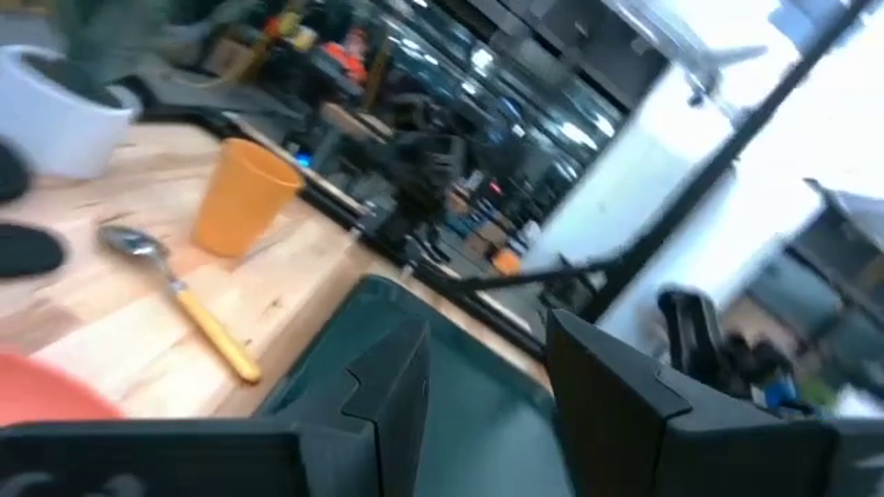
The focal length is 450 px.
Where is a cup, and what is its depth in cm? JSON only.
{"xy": [256, 184], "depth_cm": 41.7}
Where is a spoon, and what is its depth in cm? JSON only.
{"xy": [125, 239], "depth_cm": 37.0}
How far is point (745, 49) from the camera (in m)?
3.96
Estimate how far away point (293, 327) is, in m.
0.43
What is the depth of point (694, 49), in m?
4.08
